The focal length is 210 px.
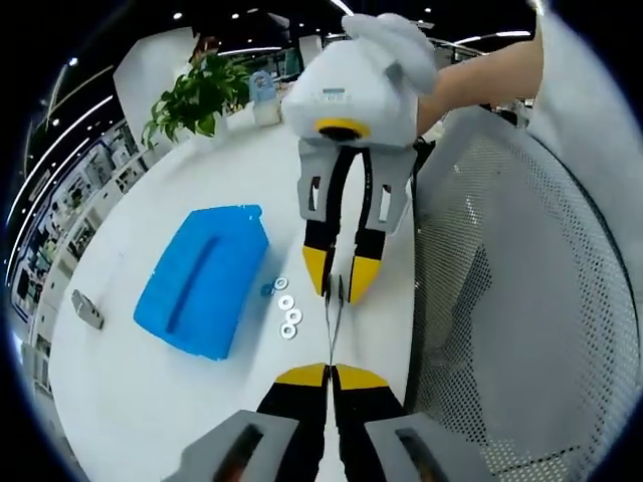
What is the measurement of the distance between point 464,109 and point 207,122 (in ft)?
2.033

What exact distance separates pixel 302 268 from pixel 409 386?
0.166 m

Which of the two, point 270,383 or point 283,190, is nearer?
point 270,383

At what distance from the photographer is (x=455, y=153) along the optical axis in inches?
8.56

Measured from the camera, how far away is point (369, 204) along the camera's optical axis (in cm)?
14.8

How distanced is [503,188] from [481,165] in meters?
0.047

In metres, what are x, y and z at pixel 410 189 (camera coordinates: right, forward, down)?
(0.113, 0.287, -0.104)

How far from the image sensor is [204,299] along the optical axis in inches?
8.39

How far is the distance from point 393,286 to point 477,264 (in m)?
0.089

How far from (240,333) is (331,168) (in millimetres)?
174

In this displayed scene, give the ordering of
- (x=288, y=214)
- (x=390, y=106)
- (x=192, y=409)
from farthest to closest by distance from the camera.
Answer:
(x=288, y=214) → (x=192, y=409) → (x=390, y=106)

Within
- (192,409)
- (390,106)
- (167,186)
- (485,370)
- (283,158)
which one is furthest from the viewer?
(167,186)

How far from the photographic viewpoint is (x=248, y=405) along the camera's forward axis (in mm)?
145

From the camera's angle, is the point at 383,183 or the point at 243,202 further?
the point at 243,202

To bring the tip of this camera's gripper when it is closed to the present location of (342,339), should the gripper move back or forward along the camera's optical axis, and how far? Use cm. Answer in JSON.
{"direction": "forward", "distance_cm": 6.2}

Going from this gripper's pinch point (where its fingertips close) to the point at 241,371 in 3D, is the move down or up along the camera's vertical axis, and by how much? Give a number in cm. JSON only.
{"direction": "down", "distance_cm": 4.6}

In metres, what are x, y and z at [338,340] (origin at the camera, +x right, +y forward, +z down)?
(0.004, 0.177, 0.071)

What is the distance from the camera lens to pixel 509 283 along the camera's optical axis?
0.425 ft

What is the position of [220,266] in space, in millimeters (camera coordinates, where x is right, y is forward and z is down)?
(-143, 240, 8)

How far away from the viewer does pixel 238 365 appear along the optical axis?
0.169 metres

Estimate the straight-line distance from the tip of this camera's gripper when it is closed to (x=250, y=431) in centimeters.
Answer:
7.7

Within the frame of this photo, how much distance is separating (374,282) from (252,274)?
5.09 inches

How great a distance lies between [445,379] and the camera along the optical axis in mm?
146

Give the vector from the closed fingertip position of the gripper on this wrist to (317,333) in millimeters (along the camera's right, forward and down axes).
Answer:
(-18, 68, 8)

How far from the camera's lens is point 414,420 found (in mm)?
50

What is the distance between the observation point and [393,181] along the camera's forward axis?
5.30 inches

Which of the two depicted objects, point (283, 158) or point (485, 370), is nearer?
point (485, 370)
